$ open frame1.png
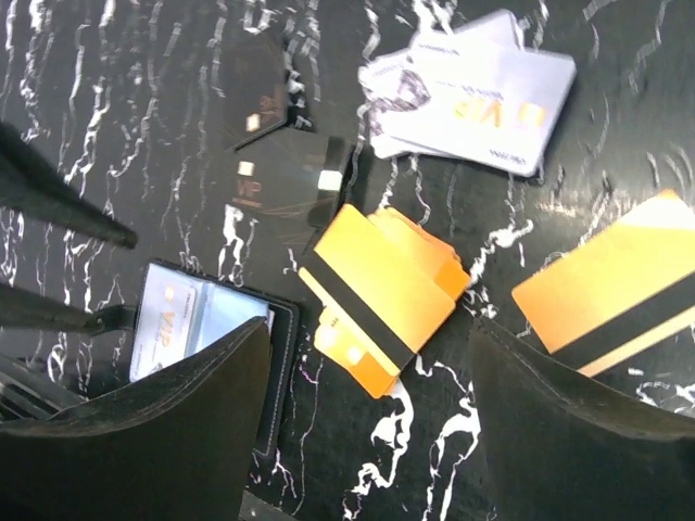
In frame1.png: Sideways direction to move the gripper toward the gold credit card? right
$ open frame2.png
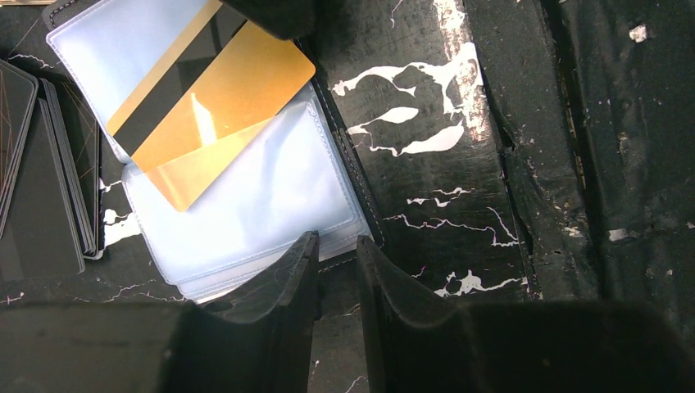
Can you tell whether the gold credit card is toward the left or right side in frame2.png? left
